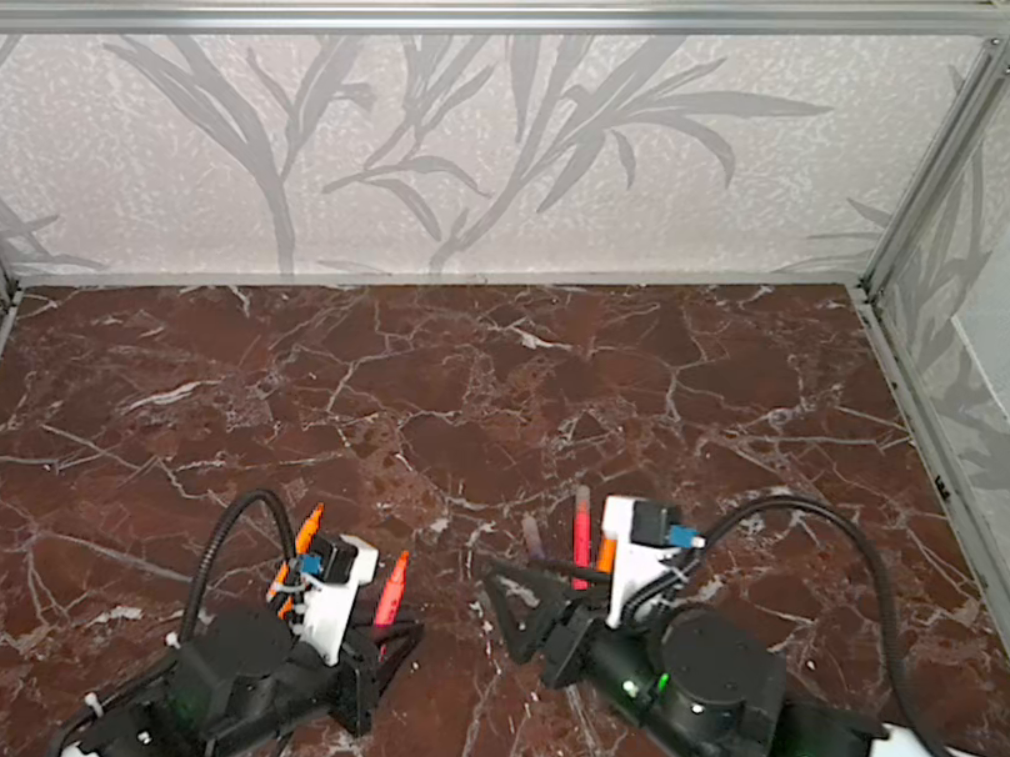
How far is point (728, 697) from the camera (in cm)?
53.4
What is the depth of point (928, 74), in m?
1.047
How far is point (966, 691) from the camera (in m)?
0.891
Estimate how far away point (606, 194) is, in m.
1.184
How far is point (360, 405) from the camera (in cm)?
111.0
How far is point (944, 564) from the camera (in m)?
0.973
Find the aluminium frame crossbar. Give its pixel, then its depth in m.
(320, 15), 0.975 m
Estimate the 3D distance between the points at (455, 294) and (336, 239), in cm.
17.5
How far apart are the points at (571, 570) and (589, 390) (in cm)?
43.1
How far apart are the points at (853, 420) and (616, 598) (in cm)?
61.1
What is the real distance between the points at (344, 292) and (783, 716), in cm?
77.7
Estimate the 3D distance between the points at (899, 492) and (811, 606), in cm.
19.7
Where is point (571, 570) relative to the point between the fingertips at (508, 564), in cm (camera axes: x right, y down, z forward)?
5.1, 0.5, 0.0
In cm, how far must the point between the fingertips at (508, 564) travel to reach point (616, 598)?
10.8
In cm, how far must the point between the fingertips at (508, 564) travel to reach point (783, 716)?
22.1
